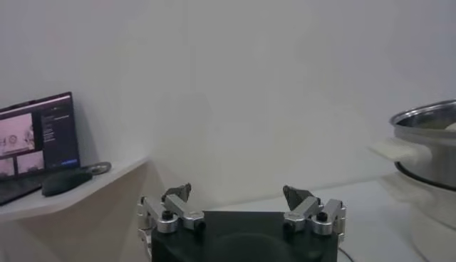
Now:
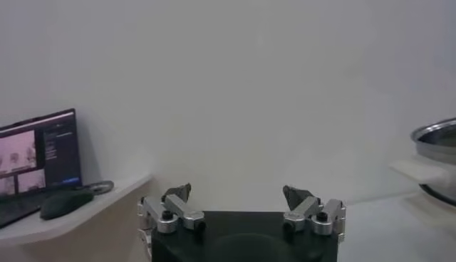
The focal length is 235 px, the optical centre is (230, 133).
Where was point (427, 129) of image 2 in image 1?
[406, 114]
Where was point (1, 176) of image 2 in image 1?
[1, 157]
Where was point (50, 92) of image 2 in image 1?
[46, 75]
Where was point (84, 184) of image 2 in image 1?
[82, 165]
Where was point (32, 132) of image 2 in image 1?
[29, 114]
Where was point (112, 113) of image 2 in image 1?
[109, 97]
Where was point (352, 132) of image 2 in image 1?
[341, 118]
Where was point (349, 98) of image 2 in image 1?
[339, 85]
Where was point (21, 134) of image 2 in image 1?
[19, 116]
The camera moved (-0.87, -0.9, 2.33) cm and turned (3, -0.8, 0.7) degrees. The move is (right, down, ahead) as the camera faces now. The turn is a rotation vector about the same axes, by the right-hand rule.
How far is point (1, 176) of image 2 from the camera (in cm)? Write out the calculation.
In image 1: (1, 157)
Lens distortion: small
With the camera's turn undone = (1, 157) rotated by (-3, 0.8, -0.7) degrees = (6, 172)
Disparity in x = 6 − 1 = 5 px, too small to triangulate
Depth ≈ 77.7 cm
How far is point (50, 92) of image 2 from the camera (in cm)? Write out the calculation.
In image 1: (46, 75)
Lens distortion: small
With the camera's turn undone = (46, 75) rotated by (-3, 0.8, -0.7) degrees = (53, 91)
Disparity in x = 53 − 50 = 3 px, too small to triangulate
Depth ≈ 78.7 cm
